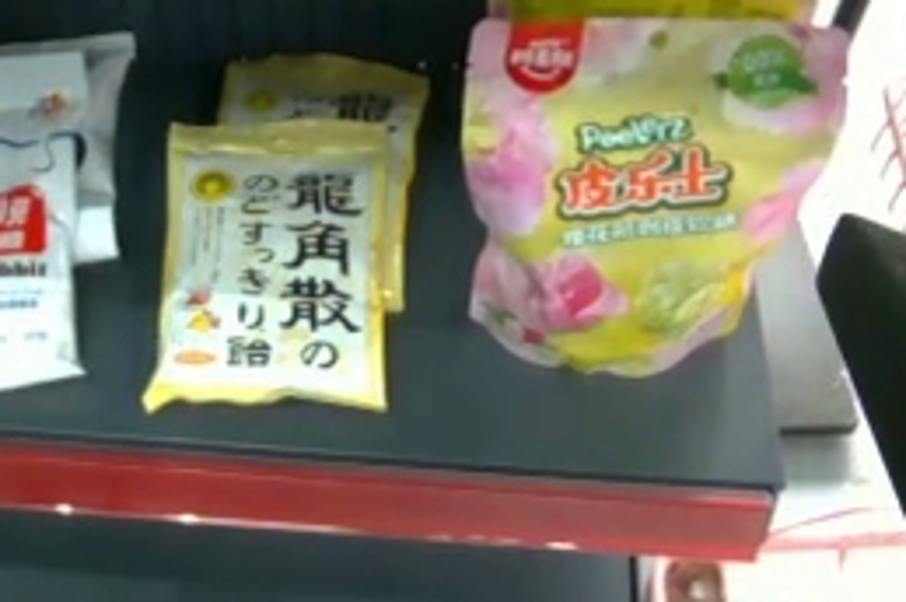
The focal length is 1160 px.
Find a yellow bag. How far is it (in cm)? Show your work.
Location: (274, 320)
Edge pixels: (166, 263), (376, 270)
Apparent size = sqrt((376 - 166)^2 + (270 - 263)^2) = 210 px
True size: about 12.0 cm
Distance from the camera = focal length * true size / apparent size = 1160 * 12.0 / 210 = 66.3 cm
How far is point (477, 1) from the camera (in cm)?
72.1
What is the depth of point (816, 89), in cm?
51.7
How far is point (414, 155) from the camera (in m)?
0.726
